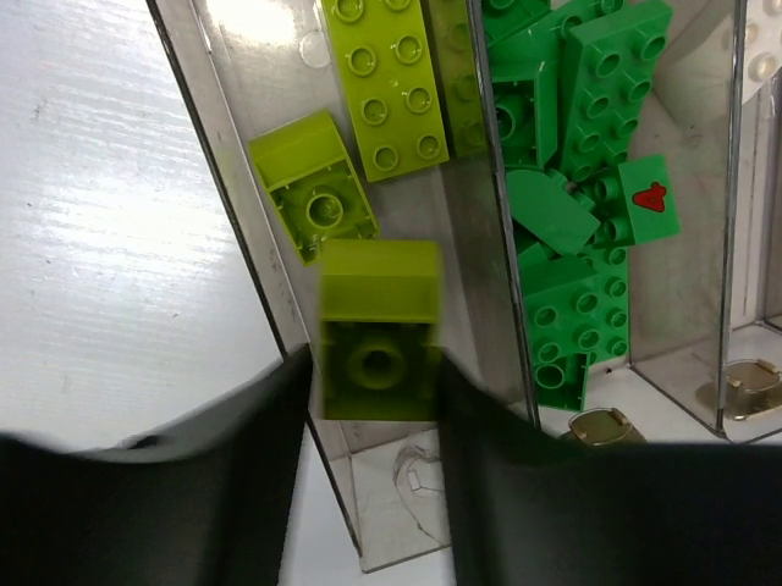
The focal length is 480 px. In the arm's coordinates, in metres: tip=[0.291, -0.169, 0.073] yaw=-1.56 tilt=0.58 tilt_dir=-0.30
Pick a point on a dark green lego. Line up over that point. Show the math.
Dark green lego: pixel (612, 51)
Spot straight below the gripper: (370, 352)
Gap right in the picture ≈ 0.078 m
Gap up in the picture ≈ 0.090 m
Picture right, in the arm's axes = (cos(yaw), sin(yaw)) = (cos(-1.56), sin(-1.56)) = (0.011, -1.000)
Picture up, in the arm's axes = (-sin(yaw), cos(yaw)) = (1.000, 0.011)
Move = gap right · picture right + gap up · picture up = 0.078 · (0.011, -1.000) + 0.090 · (1.000, 0.011) = (0.091, -0.077) m
New position = tip + move = (0.291, -0.169) + (0.091, -0.077) = (0.382, -0.246) m
Length of the move = √(0.091² + (-0.077)²) = 0.119 m
Lined up already (within 0.02 m)? 0.119 ≥ 0.02, so no
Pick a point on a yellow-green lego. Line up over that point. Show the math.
Yellow-green lego: pixel (379, 36)
Spot straight below the gripper: (370, 352)
Gap right in the picture ≈ 0.009 m
Gap up in the picture ≈ 0.095 m
Picture right, in the arm's axes = (cos(yaw), sin(yaw)) = (cos(-1.56), sin(-1.56)) = (0.011, -1.000)
Picture up, in the arm's axes = (-sin(yaw), cos(yaw)) = (1.000, 0.011)
Move = gap right · picture right + gap up · picture up = 0.009 · (0.011, -1.000) + 0.095 · (1.000, 0.011) = (0.095, -0.008) m
New position = tip + move = (0.291, -0.169) + (0.095, -0.008) = (0.386, -0.177) m
Length of the move = √(0.095² + (-0.008)²) = 0.095 m
Lined up already (within 0.02 m)? 0.095 ≥ 0.02, so no
